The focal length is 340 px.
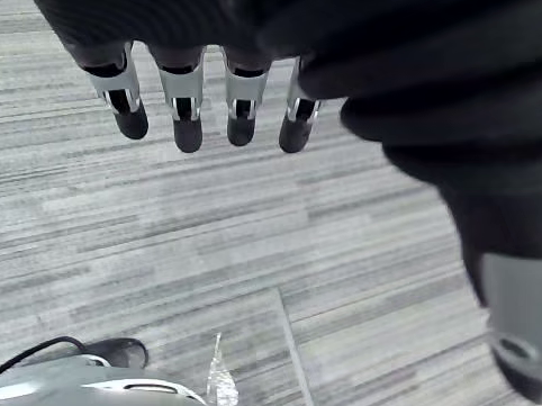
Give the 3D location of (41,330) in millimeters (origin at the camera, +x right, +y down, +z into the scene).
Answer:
(-347, 192, 502)

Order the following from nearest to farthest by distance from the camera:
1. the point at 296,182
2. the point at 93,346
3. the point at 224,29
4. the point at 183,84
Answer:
the point at 224,29 < the point at 183,84 < the point at 93,346 < the point at 296,182

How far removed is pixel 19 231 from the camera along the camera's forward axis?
52.7 cm

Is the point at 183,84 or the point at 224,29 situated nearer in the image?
the point at 224,29

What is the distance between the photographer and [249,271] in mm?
622

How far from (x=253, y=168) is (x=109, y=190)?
27.1 centimetres

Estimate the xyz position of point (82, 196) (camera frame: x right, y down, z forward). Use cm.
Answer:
(-32.2, -1.1, 56.9)

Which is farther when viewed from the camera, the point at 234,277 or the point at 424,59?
the point at 234,277

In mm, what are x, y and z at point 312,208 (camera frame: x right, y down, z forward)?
(83, 12, 692)

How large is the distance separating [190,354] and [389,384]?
1.235 feet

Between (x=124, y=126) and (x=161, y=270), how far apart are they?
1.469 feet

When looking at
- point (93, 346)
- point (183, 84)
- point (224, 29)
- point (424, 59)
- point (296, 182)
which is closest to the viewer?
point (424, 59)

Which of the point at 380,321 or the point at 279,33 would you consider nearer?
the point at 279,33

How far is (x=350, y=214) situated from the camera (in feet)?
2.342

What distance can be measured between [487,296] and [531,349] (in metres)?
0.017

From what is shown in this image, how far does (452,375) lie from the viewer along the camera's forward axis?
0.702 metres

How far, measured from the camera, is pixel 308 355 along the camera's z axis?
613 millimetres

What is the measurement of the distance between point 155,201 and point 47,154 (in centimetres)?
19.6

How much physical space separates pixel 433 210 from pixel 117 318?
27.00 inches

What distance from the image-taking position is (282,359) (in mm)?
598

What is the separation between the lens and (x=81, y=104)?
0.607 meters

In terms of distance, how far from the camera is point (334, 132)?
0.759 metres

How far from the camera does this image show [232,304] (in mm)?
598
